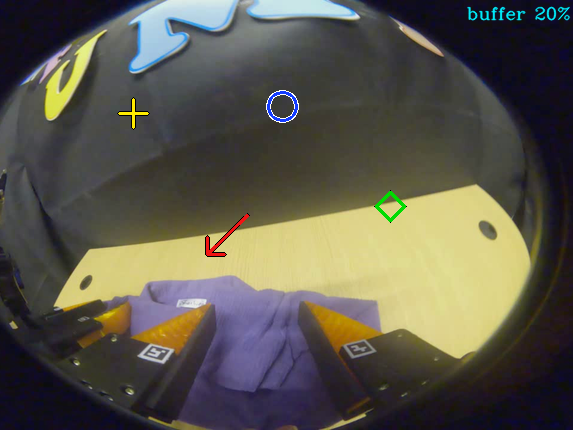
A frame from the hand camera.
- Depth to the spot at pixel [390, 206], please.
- 31.5 cm
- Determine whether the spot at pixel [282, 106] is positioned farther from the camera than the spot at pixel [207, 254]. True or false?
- False
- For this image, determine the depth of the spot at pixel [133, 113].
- 18.8 cm
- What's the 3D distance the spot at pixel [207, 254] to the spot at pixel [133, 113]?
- 30.7 cm
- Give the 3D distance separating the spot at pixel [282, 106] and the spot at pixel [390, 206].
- 25.9 cm
